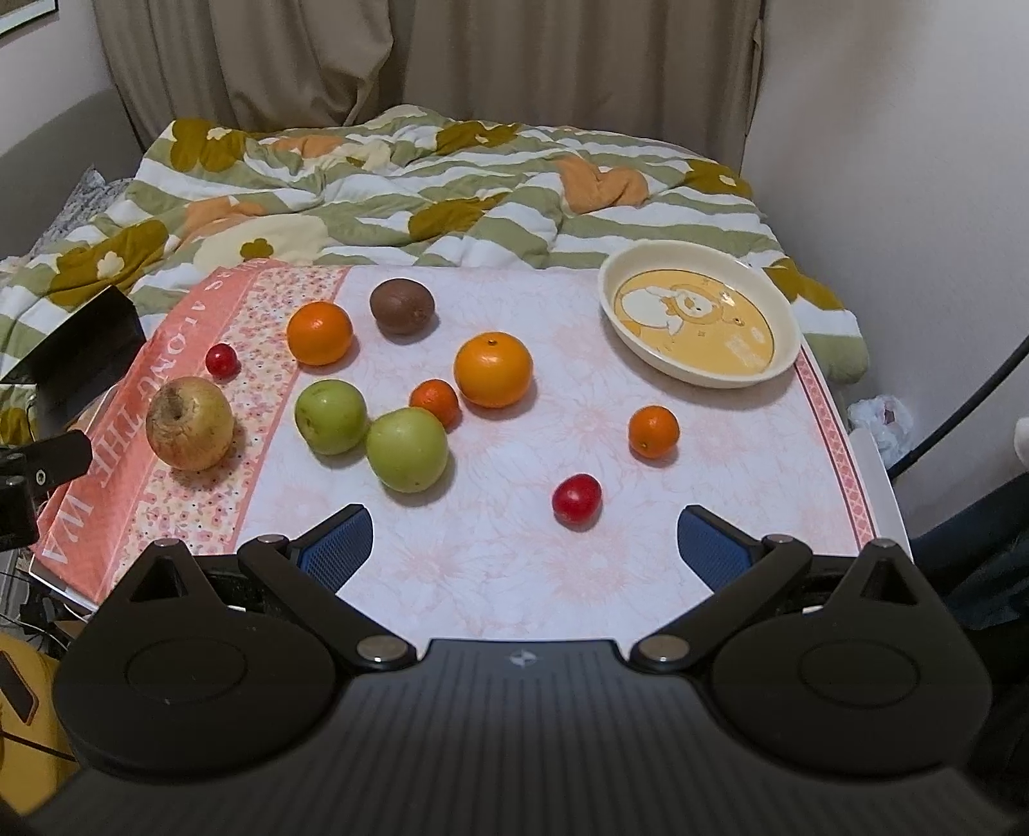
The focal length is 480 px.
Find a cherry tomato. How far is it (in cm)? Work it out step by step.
Pixel: (577, 500)
Edges: (551, 502), (602, 502)
Size in pixels = 602 - 551 = 51 px
Real size ≈ 3.3 cm
Distance = focal length * real size / size in pixels = 480 * 3.3 / 51 = 31.1 cm
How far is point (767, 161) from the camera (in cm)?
112.6
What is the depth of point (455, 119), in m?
1.364
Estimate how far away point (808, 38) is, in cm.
77.8
